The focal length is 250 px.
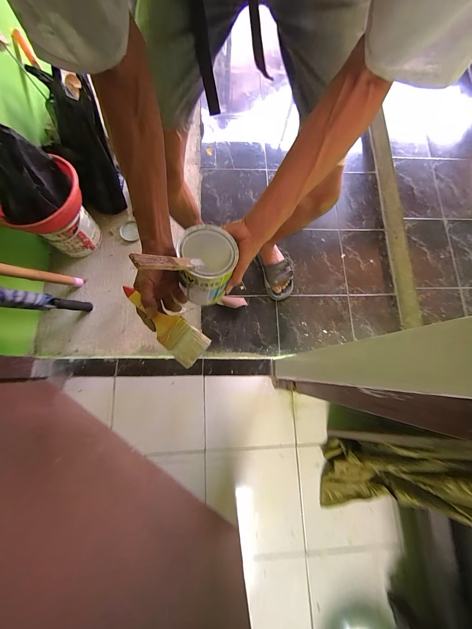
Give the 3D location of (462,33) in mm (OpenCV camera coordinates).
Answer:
(194, -240, 214)

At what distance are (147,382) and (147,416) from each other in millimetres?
113

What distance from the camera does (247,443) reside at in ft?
2.76

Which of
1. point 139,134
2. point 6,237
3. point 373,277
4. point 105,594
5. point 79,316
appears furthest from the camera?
point 373,277

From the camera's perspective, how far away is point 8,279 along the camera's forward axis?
32.93 inches

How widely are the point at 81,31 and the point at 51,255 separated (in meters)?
0.92

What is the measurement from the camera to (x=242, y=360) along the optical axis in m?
0.92

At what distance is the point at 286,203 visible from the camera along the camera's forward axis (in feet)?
1.33

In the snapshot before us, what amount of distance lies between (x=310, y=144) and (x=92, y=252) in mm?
919

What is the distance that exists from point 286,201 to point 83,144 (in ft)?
2.88

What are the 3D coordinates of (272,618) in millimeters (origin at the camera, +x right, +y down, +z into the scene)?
(109, 892, 735)

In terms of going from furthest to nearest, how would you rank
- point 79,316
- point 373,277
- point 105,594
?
point 373,277 > point 79,316 > point 105,594

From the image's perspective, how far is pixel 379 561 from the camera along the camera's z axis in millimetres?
773

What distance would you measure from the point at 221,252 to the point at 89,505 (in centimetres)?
78.5

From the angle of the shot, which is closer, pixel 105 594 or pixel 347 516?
pixel 105 594

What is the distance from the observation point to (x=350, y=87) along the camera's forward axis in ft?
0.99

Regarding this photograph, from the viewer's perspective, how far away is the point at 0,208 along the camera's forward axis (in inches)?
28.36

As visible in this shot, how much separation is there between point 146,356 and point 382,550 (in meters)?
0.98

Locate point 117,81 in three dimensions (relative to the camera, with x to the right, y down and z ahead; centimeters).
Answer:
(-15.1, -29.7, 31.9)

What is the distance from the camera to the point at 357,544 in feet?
2.57

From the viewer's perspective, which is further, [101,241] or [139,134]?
[101,241]

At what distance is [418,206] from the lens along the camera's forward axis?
105.4 centimetres

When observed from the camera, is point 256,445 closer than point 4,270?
No
